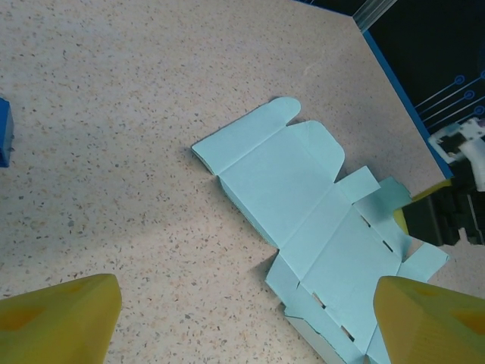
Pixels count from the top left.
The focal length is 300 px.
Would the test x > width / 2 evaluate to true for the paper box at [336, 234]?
Yes
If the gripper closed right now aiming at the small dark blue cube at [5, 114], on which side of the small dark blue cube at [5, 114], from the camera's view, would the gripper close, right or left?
Right
